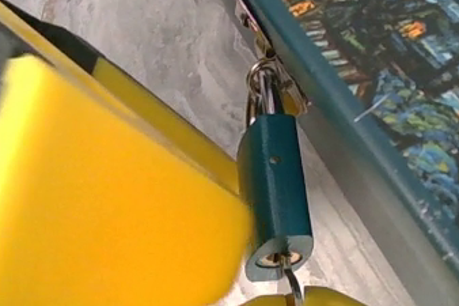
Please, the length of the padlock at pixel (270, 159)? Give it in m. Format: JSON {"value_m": 0.043}
